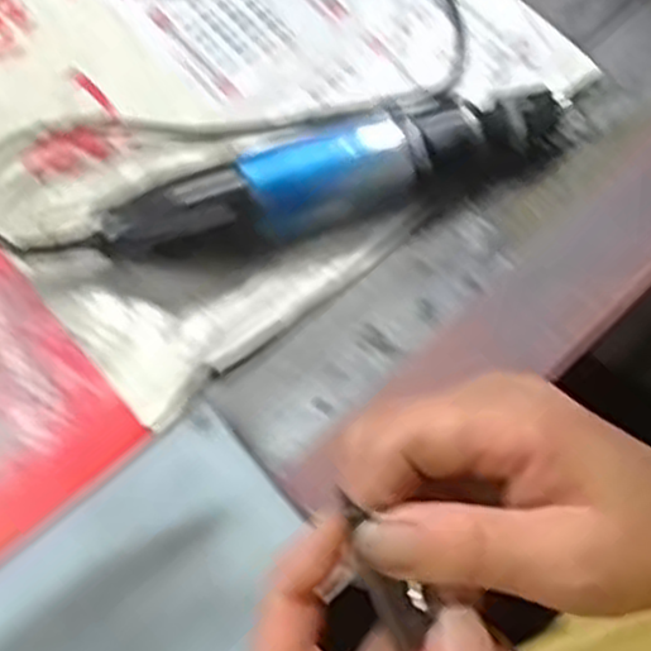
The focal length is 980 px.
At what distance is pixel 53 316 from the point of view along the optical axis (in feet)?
1.442

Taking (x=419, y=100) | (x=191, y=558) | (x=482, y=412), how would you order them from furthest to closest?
(x=419, y=100)
(x=191, y=558)
(x=482, y=412)

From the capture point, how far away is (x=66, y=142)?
470 mm

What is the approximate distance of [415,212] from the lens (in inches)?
17.84

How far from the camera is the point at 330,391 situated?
0.426 m

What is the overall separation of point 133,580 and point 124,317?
11.1 centimetres

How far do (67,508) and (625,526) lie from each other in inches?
9.05

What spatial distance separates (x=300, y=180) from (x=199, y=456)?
122mm

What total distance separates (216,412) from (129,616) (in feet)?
0.277

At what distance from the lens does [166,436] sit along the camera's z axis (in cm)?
41.3

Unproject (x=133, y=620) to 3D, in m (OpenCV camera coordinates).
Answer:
(-0.074, 0.113, 0.395)

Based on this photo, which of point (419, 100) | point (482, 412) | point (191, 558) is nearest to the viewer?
point (482, 412)

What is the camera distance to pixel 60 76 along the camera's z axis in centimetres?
48.2

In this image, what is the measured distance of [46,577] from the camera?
0.398 metres

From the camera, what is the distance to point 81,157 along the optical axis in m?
0.467

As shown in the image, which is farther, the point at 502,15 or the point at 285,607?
the point at 502,15

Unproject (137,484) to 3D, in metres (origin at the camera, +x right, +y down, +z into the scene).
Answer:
(-0.075, 0.063, 0.408)

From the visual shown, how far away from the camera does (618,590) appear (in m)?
0.272

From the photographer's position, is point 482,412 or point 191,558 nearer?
point 482,412

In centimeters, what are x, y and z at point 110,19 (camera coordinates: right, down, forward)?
(-10.8, -15.4, 49.3)

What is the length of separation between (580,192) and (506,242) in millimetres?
47

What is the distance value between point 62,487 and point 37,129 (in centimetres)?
17.2

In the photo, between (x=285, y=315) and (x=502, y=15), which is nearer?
(x=285, y=315)
